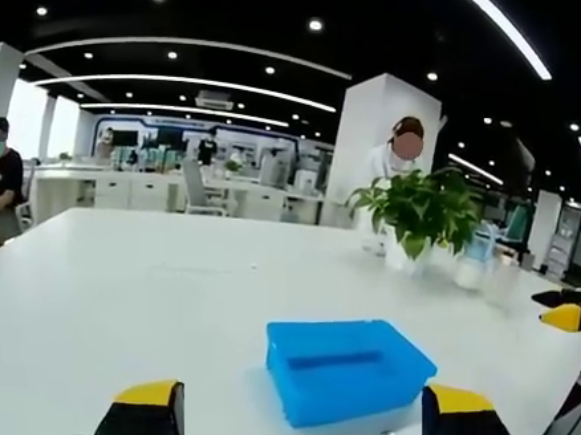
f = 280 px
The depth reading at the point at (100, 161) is 400.0 cm.
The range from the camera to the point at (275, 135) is 520.0 cm.
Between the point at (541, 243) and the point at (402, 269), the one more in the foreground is the point at (402, 269).
